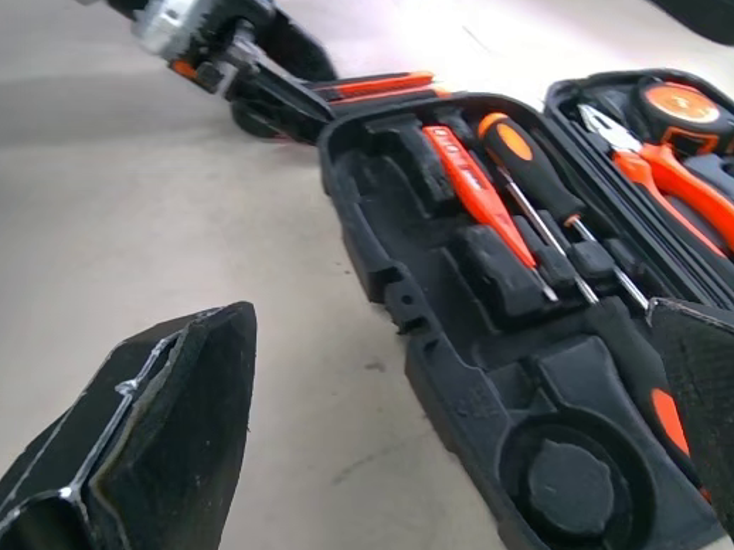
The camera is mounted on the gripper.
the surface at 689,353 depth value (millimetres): 88
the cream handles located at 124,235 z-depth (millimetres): not visible
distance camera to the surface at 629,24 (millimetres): 461
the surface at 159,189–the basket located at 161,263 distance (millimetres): no basket in this image
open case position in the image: 437,386
